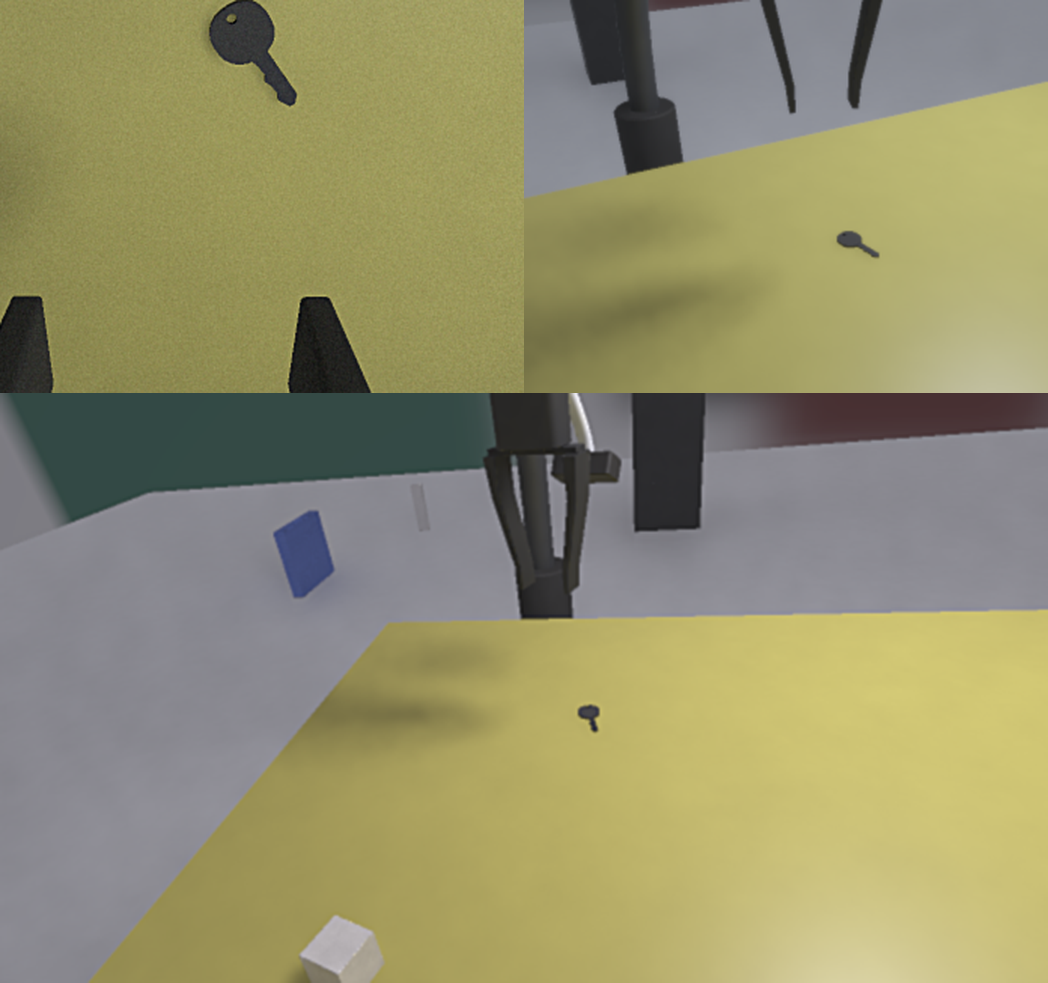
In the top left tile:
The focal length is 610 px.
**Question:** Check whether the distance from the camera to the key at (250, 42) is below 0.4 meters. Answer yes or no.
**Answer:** yes

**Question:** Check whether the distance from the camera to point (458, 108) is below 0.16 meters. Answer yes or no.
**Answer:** no

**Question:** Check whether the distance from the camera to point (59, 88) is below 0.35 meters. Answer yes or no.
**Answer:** yes

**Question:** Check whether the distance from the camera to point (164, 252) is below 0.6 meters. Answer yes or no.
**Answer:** yes

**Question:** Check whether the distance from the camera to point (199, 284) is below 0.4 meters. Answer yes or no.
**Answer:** yes

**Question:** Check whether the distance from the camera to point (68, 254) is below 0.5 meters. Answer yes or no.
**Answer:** yes

